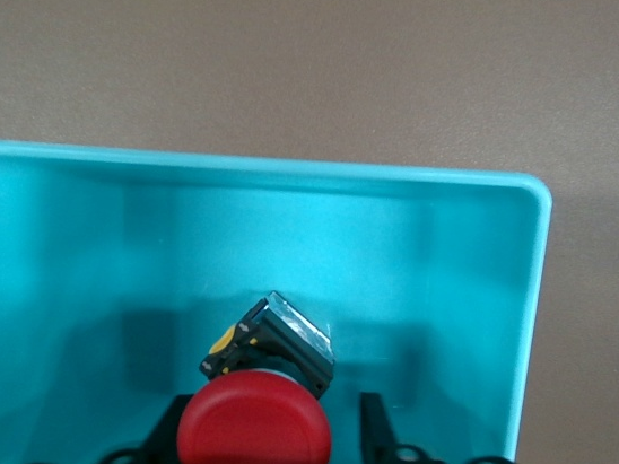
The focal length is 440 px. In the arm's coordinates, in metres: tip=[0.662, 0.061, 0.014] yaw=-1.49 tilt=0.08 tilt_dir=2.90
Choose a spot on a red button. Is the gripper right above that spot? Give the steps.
Red button: pixel (253, 434)
Where the gripper would land: (283, 387)
Offset right in the image ≈ -0.001 m
Offset up in the image ≈ 0.027 m (measured in the arm's xy plane; from this camera angle, the point appears below the landing spot)
Image right, in the arm's axes = (cos(yaw), sin(yaw)) = (cos(-1.49), sin(-1.49)) = (0.081, -0.997)
Image up, in the arm's axes = (-sin(yaw), cos(yaw)) = (0.997, 0.081)
Move = offset right × image right + offset up × image up = -0.001 × (0.081, -0.997) + 0.027 × (0.997, 0.081) = (0.027, 0.003) m
New position = tip + move = (0.662, 0.061) + (0.027, 0.003) = (0.689, 0.064) m
Length of the move = √(0.027² + 0.003²) = 0.027 m
Lined up (within 0.02 m)? 0.027 ≥ 0.02, so no
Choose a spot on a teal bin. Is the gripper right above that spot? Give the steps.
Teal bin: pixel (115, 259)
Where the gripper would land: (283, 387)
Offset right in the image ≈ -0.066 m
Offset up in the image ≈ 0.057 m
Image right, in the arm's axes = (cos(yaw), sin(yaw)) = (cos(-1.49), sin(-1.49)) = (0.081, -0.997)
Image up, in the arm's axes = (-sin(yaw), cos(yaw)) = (0.997, 0.081)
Move = offset right × image right + offset up × image up = -0.066 × (0.081, -0.997) + 0.057 × (0.997, 0.081) = (0.051, 0.070) m
New position = tip + move = (0.662, 0.061) + (0.051, 0.070) = (0.713, 0.131) m
Length of the move = √(0.051² + 0.070²) = 0.087 m
Lined up (within 0.02 m)? 0.087 ≥ 0.02, so no
